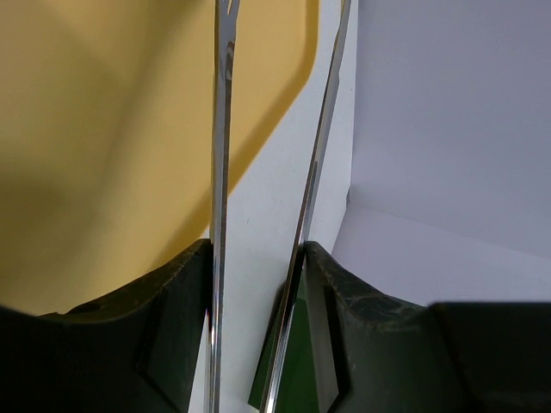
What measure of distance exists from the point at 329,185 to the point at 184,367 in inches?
23.29

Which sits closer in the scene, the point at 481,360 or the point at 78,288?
the point at 481,360

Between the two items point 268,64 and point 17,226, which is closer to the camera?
point 17,226

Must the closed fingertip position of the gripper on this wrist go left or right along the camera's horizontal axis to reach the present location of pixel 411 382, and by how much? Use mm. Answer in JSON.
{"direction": "right", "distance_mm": 24}

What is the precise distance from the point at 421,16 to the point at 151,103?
0.44 metres

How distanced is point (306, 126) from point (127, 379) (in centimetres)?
37.2

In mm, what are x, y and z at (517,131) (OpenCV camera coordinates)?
(420, -133, 564)

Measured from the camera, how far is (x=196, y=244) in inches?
5.36

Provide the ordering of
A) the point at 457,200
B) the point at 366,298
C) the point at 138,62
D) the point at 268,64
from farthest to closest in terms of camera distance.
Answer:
1. the point at 457,200
2. the point at 268,64
3. the point at 138,62
4. the point at 366,298

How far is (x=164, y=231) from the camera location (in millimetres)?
193

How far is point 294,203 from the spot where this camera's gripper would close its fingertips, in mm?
305

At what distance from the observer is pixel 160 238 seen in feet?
0.63

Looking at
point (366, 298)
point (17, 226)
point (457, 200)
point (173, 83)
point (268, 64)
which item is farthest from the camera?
point (457, 200)

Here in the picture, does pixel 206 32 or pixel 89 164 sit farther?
pixel 206 32

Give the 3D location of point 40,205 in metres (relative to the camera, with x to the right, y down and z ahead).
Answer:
(-0.081, -0.002, 0.119)

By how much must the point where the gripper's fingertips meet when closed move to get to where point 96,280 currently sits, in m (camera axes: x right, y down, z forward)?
(-0.074, 0.016, 0.005)

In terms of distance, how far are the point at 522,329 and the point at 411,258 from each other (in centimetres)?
112.0

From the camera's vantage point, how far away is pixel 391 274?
1.06 m

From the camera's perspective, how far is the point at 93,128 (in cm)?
13.0

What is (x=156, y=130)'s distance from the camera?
0.534ft

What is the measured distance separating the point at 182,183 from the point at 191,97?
48 millimetres

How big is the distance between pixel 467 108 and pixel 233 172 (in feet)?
1.63

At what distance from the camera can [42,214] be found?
121 millimetres

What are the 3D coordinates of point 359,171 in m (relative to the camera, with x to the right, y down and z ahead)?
(0.248, -0.105, 0.929)

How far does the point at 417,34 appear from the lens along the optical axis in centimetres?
47.3

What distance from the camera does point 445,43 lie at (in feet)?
1.53

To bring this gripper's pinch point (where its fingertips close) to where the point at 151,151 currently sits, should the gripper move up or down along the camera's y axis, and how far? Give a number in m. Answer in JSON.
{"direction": "up", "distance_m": 0.045}
